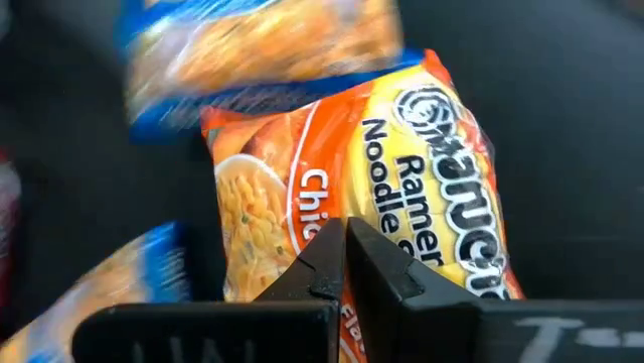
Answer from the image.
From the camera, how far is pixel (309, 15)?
Close to 13.7 centimetres.

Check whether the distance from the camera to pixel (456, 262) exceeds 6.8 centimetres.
Yes

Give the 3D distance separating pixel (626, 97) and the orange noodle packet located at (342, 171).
Looks like 11.4 centimetres.

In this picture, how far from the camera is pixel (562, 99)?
About 13.2 centimetres from the camera.

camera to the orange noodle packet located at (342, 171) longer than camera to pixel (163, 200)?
No

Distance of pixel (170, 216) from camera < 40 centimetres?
Yes

